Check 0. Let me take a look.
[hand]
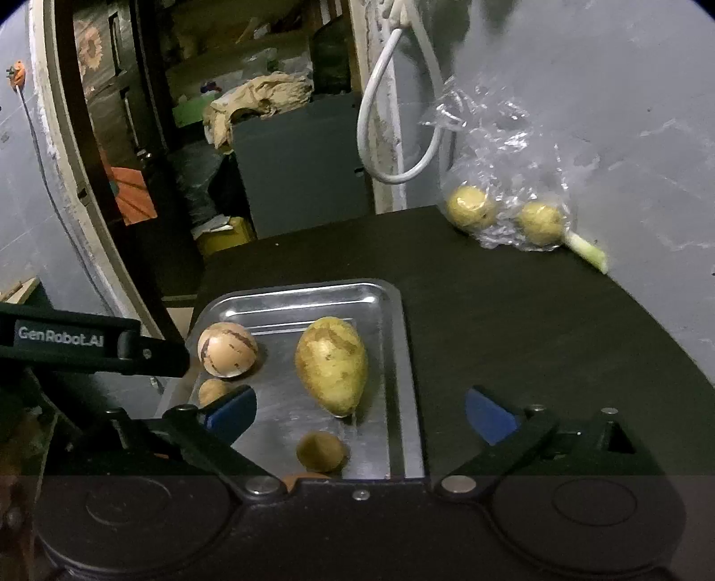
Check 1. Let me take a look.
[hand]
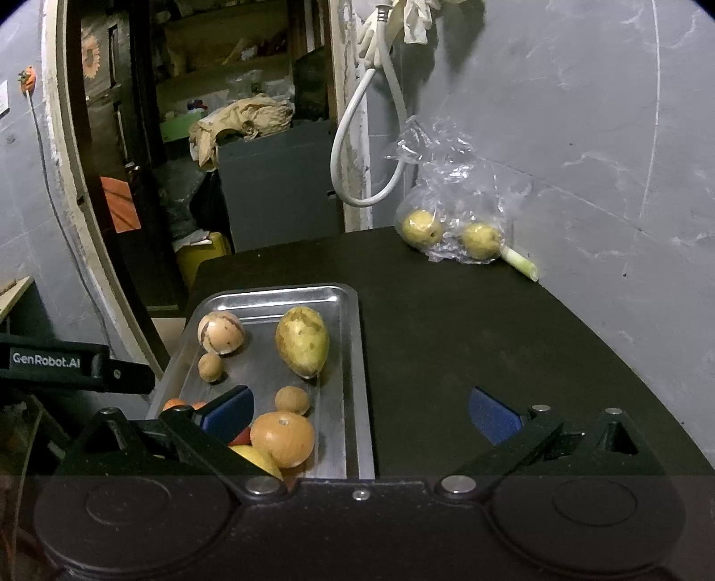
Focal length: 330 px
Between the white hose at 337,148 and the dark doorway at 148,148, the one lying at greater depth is the dark doorway.
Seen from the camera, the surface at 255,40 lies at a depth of 139.9cm.
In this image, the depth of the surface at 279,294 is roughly 41.8cm.
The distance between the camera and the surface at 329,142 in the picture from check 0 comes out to 100.4cm.
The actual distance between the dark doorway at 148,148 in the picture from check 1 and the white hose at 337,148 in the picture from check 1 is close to 127.1cm.
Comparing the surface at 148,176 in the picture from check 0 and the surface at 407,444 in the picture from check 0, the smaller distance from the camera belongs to the surface at 407,444 in the picture from check 0.
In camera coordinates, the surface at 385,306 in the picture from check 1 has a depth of 40.8cm.
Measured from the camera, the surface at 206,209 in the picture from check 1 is 151.7cm away.
